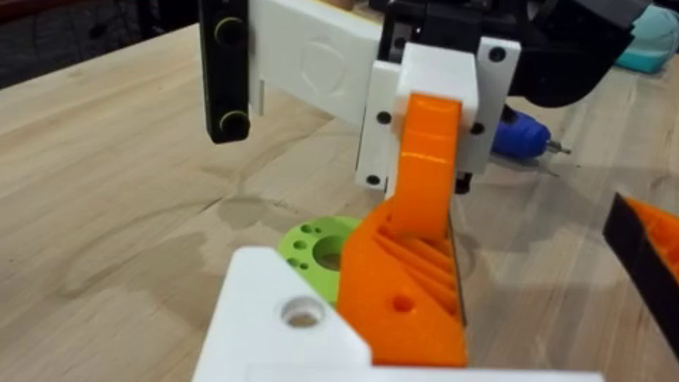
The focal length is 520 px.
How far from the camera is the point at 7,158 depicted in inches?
18.77

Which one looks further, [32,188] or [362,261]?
[32,188]

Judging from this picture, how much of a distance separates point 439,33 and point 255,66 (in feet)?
0.34

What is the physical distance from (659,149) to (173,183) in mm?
512

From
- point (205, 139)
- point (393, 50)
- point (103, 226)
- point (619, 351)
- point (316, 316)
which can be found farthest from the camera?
point (205, 139)

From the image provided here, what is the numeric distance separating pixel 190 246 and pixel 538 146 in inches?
13.45

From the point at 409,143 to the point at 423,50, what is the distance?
2.64 inches

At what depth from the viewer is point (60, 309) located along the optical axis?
347mm

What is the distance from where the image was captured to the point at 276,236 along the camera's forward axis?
41.1 cm

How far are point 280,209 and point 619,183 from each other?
335mm

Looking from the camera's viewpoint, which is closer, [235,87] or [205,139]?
[235,87]

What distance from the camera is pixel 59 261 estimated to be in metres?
0.38

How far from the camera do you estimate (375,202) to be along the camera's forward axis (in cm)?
46.0

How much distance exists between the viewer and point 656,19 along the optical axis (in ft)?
2.38

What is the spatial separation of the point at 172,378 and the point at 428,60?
24.1cm

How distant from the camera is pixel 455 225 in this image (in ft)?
1.42

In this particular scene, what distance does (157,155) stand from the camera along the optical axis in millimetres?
495

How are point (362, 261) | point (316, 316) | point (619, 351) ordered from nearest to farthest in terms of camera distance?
point (316, 316) < point (362, 261) < point (619, 351)

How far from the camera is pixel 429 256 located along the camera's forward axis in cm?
11.2

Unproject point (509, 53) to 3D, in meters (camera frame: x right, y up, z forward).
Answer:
(0.070, 0.057, 0.210)

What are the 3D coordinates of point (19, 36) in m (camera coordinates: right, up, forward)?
(-1.444, 0.699, 2.432)

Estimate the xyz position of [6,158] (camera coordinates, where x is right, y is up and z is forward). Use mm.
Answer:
(-293, 29, 476)

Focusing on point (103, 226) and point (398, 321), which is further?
point (103, 226)
